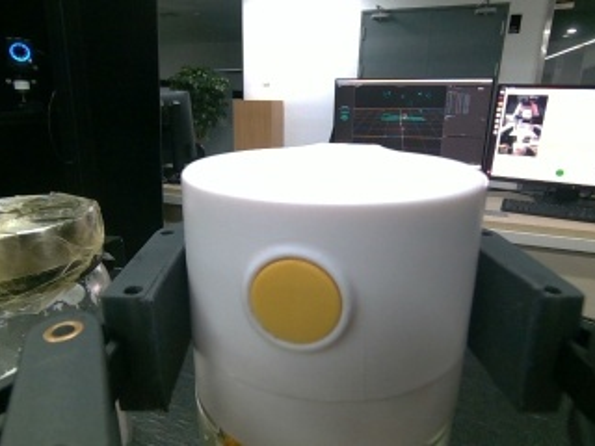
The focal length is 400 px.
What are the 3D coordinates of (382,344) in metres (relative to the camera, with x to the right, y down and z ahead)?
(0.014, 0.020, 0.068)

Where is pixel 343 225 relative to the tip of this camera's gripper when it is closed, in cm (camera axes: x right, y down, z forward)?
(0.2, -0.8, -5.1)

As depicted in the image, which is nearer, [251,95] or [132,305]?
[132,305]

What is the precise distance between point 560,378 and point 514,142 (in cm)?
161.7

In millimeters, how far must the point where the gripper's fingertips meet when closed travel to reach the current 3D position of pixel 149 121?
1304

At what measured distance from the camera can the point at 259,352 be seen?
0.070 meters

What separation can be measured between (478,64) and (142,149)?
2.677 meters

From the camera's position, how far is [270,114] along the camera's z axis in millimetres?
3867

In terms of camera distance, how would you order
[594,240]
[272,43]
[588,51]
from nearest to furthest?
[594,240] < [588,51] < [272,43]

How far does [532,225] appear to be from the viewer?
1.281 m

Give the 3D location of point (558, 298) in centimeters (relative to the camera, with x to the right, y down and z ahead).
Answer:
(4.5, 1.3, 7.1)

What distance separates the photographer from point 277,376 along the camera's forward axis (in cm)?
7.0

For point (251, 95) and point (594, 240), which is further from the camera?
point (251, 95)

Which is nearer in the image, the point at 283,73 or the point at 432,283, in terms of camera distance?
the point at 432,283

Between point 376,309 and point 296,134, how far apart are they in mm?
3897

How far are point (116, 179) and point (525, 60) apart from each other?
9.373 feet

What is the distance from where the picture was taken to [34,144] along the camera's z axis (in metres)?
1.272

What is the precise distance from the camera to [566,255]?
119.6cm

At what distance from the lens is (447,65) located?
121.95 inches

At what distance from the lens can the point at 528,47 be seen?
9.324 feet

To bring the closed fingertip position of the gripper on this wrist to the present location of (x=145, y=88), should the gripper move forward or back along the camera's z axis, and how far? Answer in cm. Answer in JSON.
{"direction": "forward", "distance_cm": 114.6}

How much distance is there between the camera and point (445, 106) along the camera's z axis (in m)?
1.535

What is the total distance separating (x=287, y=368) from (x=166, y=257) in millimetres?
35

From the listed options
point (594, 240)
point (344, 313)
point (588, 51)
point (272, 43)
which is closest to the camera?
point (344, 313)

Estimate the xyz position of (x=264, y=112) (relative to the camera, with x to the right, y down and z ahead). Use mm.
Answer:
(-317, -1067, 3895)

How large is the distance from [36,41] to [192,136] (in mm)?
866

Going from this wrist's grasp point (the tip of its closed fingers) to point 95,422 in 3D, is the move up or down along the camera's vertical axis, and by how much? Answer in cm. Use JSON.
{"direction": "down", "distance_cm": 1.7}
